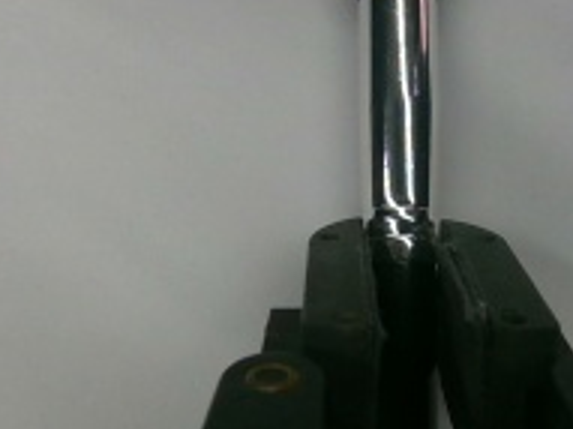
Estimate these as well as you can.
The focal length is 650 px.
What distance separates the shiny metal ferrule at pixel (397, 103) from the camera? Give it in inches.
3.5 in.
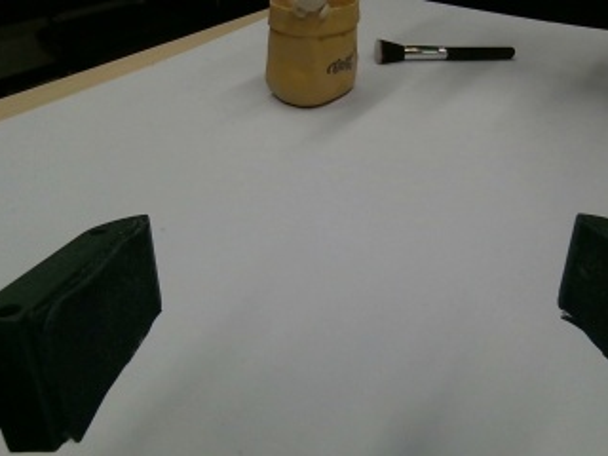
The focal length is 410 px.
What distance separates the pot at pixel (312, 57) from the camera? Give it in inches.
13.1 in.
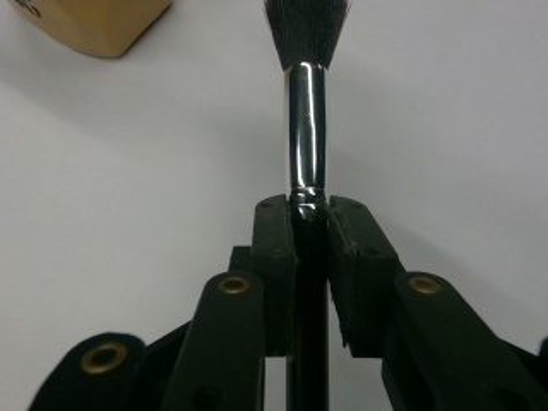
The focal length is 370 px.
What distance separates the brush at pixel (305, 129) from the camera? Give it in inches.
3.4 in.
